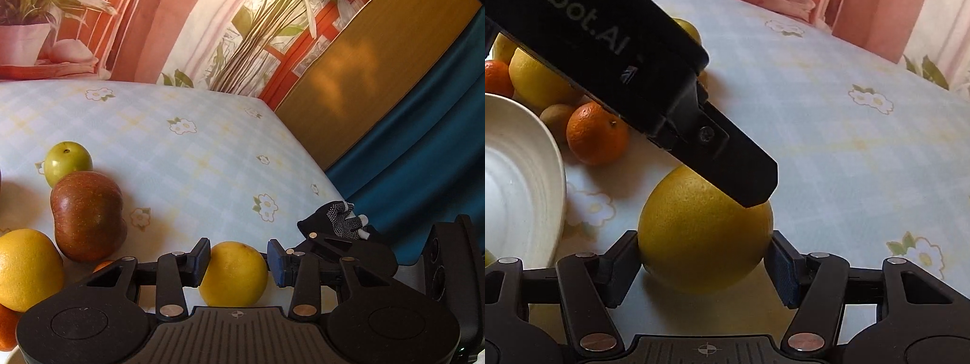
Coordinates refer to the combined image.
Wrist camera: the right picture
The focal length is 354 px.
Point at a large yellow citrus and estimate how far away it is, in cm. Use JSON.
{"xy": [705, 232], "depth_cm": 11.6}
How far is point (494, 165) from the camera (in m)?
0.19
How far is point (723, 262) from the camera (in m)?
0.12
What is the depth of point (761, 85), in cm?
28.6
